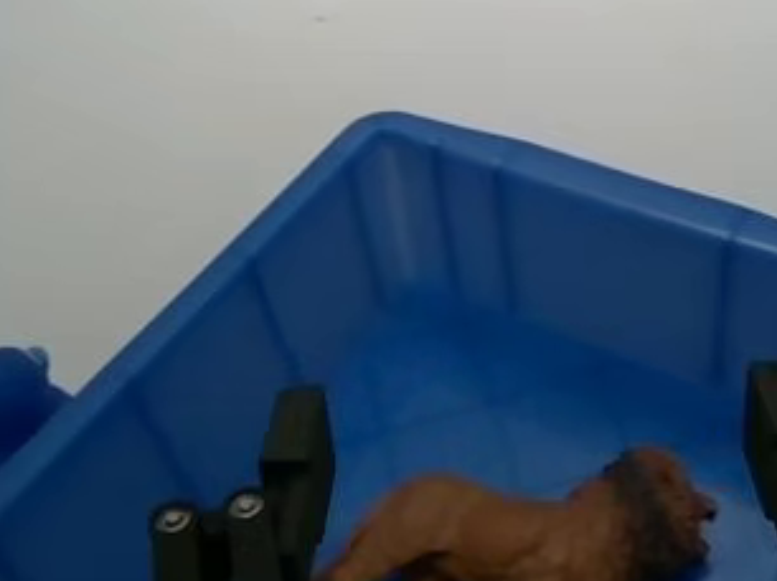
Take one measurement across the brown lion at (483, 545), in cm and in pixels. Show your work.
Actual span ≈ 10.2 cm
Endpoints: (327, 567), (715, 515)
Span in pixels = √((715 - 327)² + (567 - 515)²) = 391 px
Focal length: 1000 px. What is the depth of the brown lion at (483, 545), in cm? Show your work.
Distance from the camera = focal length × actual span / span in pixels = 1000 × 10.2 / 391 = 26.1 cm
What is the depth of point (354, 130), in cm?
31.7
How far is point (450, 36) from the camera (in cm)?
47.6
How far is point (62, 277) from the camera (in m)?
0.388
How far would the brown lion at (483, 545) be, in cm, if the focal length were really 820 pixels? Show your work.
Distance from the camera = focal length × actual span / span in pixels = 820 × 10.2 / 391 = 21.4 cm
